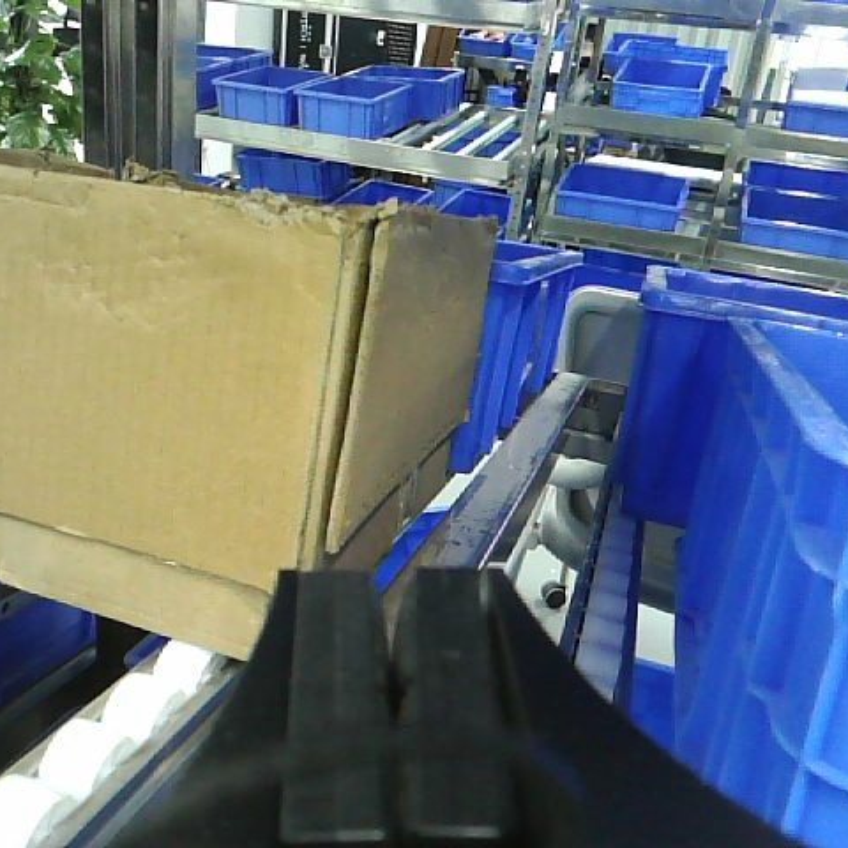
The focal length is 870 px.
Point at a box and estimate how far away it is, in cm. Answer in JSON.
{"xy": [119, 398], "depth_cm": 37.4}
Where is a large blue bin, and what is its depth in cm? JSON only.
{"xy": [815, 592], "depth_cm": 23.6}
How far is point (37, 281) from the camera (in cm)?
37.6
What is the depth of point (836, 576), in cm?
21.2
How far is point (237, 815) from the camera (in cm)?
7.3
